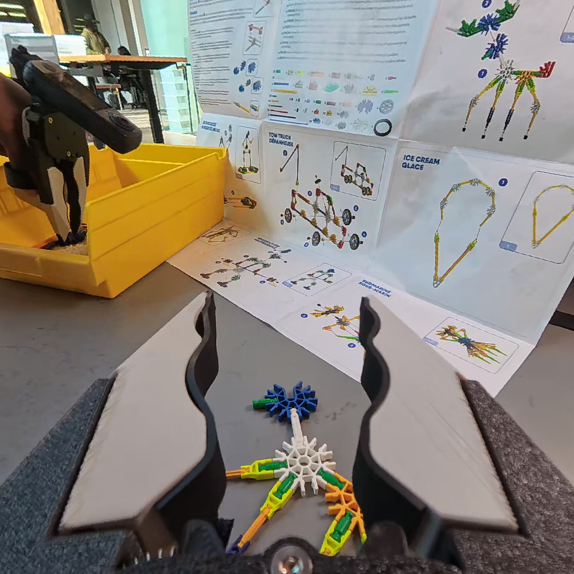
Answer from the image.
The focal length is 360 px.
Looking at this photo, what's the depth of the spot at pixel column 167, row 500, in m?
0.060 m from the camera.
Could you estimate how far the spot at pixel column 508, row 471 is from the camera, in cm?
Around 6.5 cm.
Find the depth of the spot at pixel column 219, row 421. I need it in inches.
The spot at pixel column 219, row 421 sits about 9.4 in away.
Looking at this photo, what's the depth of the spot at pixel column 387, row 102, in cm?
Approximately 38.6 cm.
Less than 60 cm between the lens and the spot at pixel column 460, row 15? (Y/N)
Y
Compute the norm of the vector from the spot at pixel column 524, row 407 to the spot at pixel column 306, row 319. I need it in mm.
~191 mm
